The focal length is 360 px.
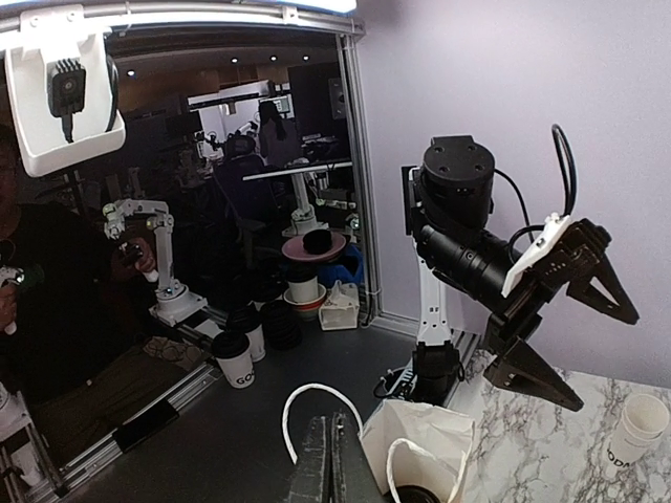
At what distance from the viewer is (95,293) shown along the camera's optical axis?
966 millimetres

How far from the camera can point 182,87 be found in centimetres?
294.2

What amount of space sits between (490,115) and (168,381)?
1006 mm

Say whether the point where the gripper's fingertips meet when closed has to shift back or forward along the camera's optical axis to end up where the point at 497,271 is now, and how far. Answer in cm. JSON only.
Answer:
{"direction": "forward", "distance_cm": 17.5}

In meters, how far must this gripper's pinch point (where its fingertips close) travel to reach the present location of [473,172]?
0.215

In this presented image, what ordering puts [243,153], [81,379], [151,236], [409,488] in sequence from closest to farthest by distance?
[409,488] → [81,379] → [151,236] → [243,153]

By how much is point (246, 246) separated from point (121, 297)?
4.090 feet

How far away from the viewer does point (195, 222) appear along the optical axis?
290.1 cm

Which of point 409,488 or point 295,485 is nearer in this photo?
point 295,485

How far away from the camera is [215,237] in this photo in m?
2.869

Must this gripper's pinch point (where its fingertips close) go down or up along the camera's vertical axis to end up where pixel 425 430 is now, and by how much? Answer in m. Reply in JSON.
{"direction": "down", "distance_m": 0.155}

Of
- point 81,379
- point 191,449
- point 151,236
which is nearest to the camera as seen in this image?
point 191,449

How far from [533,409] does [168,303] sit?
100.1cm

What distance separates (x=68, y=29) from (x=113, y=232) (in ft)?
2.367

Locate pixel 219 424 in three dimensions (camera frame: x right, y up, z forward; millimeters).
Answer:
(-224, -368, 675)

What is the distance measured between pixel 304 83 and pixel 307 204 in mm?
660

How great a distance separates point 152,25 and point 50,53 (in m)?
0.145

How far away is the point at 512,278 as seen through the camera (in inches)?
9.37

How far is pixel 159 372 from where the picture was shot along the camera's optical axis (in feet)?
2.972

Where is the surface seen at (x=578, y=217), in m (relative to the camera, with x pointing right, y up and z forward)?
(0.488, 0.061, 0.585)

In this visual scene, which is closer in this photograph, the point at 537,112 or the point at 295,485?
the point at 295,485

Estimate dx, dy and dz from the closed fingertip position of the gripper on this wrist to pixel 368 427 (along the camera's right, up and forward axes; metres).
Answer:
(0.042, -0.134, 0.251)

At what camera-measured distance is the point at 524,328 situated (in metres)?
0.263

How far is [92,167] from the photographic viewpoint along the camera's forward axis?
2.539m

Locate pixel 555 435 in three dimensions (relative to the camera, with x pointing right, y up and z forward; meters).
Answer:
(0.426, -0.347, 0.519)

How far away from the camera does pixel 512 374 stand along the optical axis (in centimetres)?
24.0

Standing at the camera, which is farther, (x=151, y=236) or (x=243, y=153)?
(x=243, y=153)
